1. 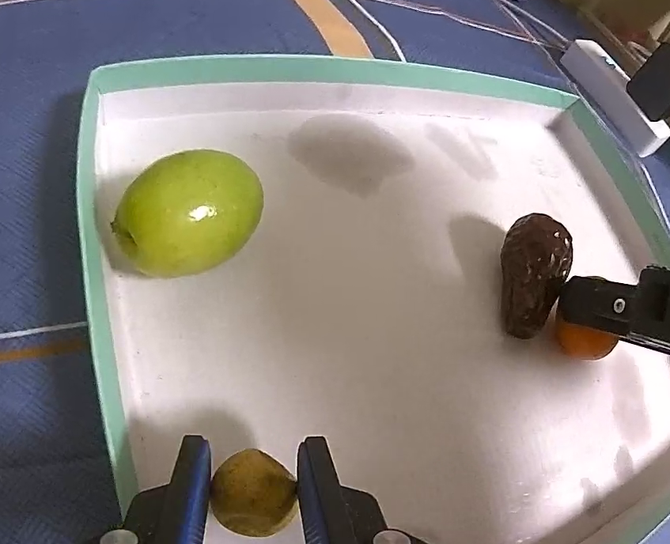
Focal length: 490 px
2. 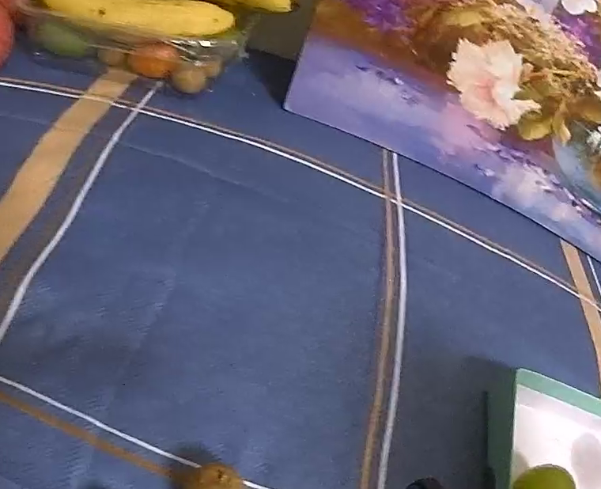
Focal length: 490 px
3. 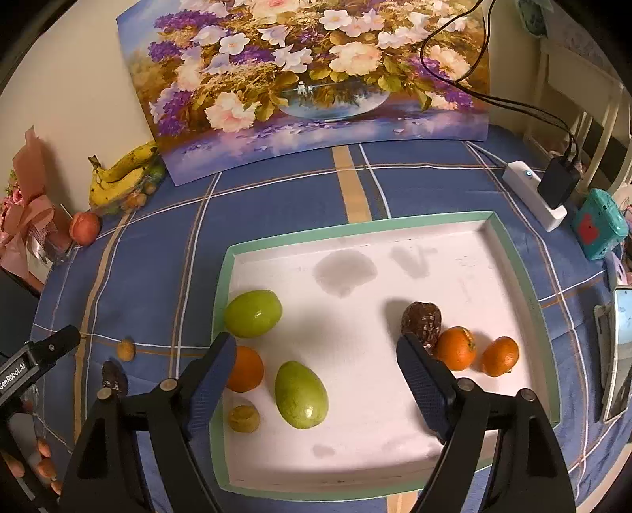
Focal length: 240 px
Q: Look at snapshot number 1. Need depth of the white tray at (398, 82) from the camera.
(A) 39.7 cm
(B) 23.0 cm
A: (B)
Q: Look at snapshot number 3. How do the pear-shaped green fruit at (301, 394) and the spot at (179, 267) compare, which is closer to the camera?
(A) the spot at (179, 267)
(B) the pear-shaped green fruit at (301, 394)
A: (B)
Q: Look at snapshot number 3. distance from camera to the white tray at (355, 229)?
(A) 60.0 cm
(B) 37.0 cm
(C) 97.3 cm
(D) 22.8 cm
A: (D)
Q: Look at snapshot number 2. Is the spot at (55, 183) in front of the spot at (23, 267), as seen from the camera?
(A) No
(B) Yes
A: (A)
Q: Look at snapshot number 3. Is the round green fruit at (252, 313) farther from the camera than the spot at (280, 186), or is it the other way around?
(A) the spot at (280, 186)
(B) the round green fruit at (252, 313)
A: (A)
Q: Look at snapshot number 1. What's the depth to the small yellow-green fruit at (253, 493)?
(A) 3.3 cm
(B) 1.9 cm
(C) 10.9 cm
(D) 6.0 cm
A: (C)
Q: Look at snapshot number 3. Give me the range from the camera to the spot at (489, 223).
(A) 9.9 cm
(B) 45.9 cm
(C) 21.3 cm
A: (C)
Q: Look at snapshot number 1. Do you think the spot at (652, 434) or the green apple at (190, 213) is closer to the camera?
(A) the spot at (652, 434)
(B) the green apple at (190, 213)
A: (B)
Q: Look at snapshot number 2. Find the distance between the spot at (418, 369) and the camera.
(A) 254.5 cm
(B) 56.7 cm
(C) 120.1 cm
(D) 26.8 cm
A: (D)
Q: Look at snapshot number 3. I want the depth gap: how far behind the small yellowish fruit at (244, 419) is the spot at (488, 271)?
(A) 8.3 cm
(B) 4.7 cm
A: (B)
